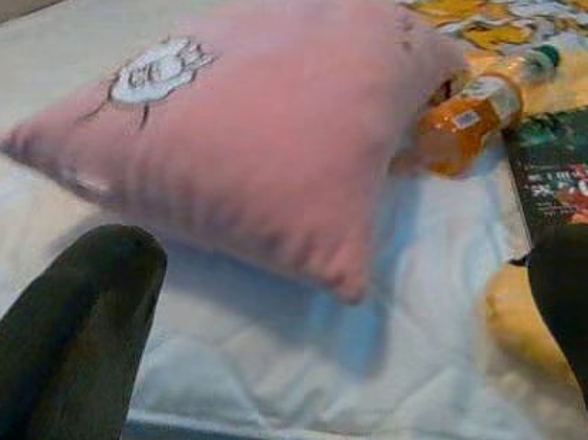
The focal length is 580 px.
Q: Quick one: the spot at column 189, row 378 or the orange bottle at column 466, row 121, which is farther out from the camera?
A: the orange bottle at column 466, row 121
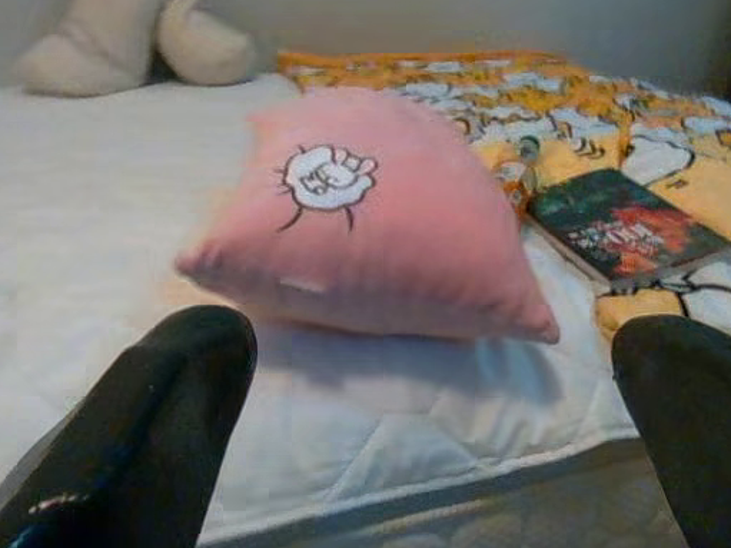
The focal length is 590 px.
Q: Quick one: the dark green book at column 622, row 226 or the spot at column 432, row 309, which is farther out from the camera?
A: the dark green book at column 622, row 226
